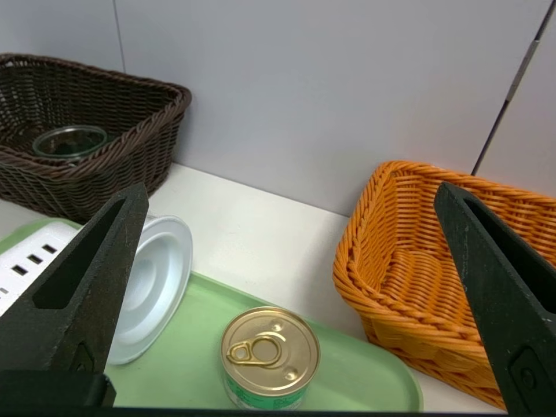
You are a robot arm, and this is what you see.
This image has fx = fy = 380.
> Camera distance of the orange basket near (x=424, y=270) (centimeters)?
36.7
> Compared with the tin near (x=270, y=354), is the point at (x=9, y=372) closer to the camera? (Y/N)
Y.
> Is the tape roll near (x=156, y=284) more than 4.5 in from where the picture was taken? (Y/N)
Y.
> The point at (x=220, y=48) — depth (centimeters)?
39.2
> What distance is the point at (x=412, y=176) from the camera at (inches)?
14.5
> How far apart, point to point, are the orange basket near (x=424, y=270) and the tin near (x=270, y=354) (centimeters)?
19.3
